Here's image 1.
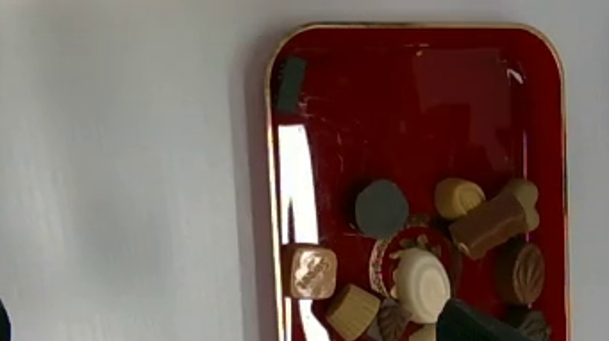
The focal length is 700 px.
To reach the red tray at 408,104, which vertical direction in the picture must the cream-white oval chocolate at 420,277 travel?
Up.
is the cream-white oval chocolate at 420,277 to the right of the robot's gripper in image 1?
Yes.
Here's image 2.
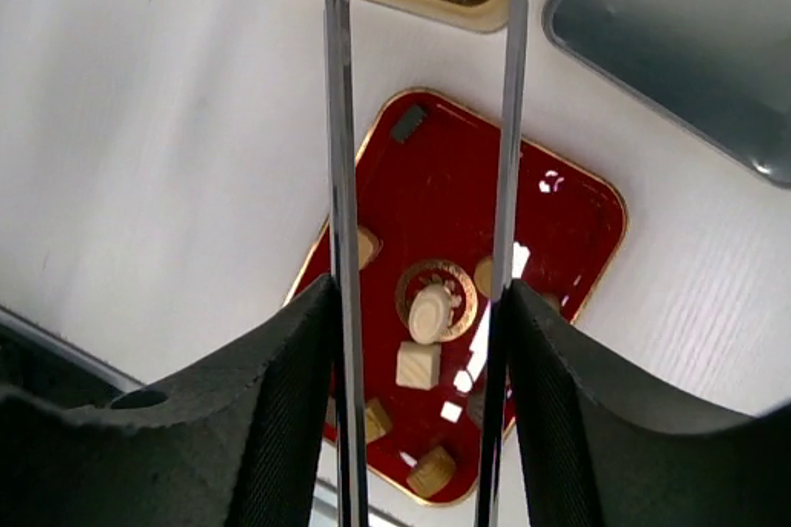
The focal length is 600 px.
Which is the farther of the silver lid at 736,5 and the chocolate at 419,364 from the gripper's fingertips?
The silver lid.
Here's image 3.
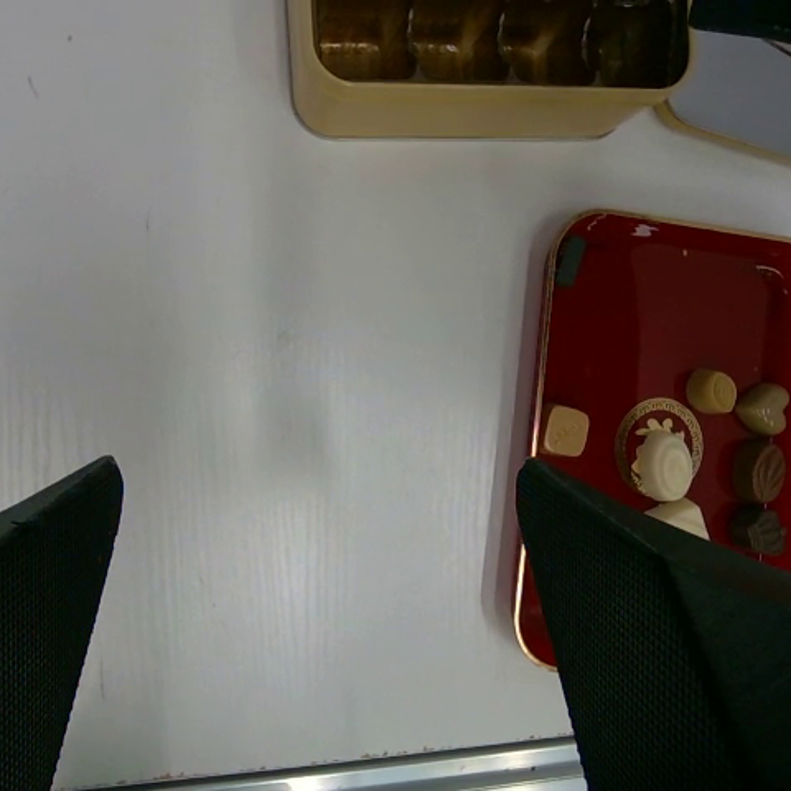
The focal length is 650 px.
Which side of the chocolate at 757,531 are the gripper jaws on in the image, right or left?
Left.
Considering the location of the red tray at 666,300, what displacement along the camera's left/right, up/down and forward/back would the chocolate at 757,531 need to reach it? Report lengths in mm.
Left by 48 mm, up by 127 mm and forward by 5 mm.
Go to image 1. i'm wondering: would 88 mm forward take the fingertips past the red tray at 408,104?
No.
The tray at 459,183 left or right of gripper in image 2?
Right.
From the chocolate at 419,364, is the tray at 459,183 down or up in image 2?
Up.
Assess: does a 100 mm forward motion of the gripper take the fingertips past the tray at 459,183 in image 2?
No.
